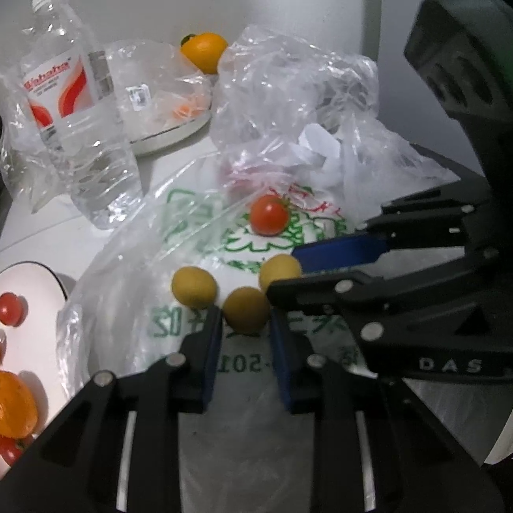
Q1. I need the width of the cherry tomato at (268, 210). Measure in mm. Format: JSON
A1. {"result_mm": 28}

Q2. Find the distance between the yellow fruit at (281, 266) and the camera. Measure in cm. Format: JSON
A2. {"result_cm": 13.3}

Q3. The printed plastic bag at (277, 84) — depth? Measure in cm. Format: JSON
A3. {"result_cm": 14.8}

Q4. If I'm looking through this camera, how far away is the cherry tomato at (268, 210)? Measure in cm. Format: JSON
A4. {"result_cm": 16.2}

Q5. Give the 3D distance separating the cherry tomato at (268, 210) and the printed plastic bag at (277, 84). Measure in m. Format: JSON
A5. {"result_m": 0.100}

